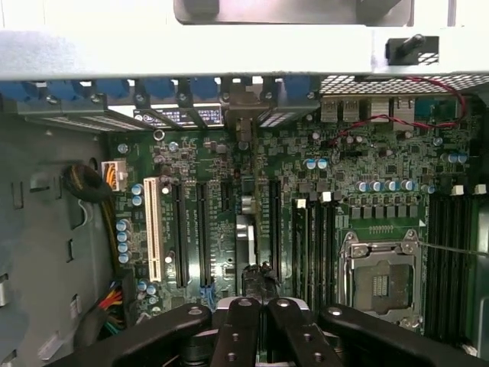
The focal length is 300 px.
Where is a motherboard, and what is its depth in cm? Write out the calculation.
Location: (337, 213)
Edge pixels: (117, 213), (469, 217)
Size in the image = sqrt((469 - 117)^2 + (217 - 213)^2) = 352 px
Physical size ≈ 31.0 cm
Depth = focal length * physical size / size in the image = 300 * 31.0 / 352 = 26.4 cm
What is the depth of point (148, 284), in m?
0.257
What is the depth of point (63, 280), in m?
0.187
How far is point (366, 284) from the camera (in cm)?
26.8
